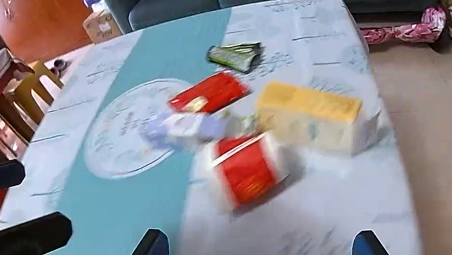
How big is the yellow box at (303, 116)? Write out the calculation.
Physical span: about 13.0 cm
Opposite edges: (257, 107), (371, 130)
Span in pixels = sqrt((371 - 257)^2 + (130 - 107)^2) = 116 px
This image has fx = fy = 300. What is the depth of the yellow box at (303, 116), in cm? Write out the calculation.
Distance from the camera = focal length * physical span / span in pixels = 300 * 13.0 / 116 = 33.6 cm
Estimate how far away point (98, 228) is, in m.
0.32
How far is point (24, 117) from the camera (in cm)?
136.7
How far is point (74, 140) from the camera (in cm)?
43.0
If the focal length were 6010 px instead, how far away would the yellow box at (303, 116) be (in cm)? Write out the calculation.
Distance from the camera = focal length * physical span / span in pixels = 6010 * 13.0 / 116 = 673.5 cm
